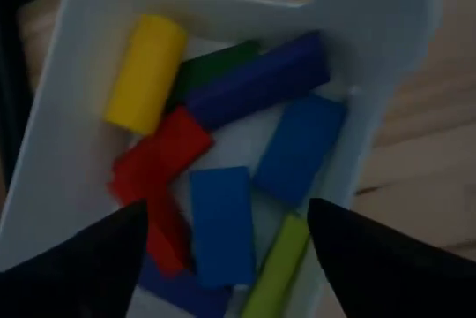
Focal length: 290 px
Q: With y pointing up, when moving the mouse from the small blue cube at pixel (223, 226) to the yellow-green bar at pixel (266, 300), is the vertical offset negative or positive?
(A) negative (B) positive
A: A
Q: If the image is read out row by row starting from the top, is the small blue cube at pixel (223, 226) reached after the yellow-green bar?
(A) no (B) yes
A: A
